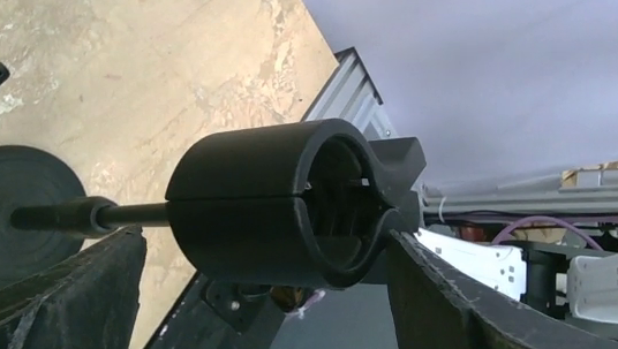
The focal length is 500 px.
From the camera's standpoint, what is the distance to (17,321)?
7.7cm

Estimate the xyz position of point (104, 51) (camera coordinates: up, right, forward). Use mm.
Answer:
(109, -180, 425)

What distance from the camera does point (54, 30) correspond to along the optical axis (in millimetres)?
393

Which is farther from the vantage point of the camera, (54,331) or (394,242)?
(394,242)

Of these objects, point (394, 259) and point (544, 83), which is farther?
point (544, 83)

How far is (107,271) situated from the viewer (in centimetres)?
11.2

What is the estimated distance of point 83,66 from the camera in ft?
1.344

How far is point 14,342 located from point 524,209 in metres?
0.732

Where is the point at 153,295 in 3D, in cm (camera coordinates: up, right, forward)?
(-11.0, -14.1, 45.0)

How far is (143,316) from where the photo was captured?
0.440 meters

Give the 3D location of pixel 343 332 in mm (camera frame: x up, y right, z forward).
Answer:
(-201, 43, 641)

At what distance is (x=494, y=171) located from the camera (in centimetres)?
76.1

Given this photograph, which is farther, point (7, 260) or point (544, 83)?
point (544, 83)

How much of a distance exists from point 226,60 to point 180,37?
0.060m

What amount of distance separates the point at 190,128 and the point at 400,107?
35.8 centimetres

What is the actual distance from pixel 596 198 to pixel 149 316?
57.2 centimetres

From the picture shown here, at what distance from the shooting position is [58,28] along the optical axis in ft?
1.297

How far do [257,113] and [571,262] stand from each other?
1.180 ft

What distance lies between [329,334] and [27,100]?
0.429 metres

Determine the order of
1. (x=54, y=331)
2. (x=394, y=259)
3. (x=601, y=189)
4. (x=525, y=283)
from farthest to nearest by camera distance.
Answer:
(x=601, y=189) → (x=525, y=283) → (x=394, y=259) → (x=54, y=331)

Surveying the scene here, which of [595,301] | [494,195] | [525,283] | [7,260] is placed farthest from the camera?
[494,195]

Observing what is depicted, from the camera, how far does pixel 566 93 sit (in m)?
0.629

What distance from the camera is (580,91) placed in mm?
621
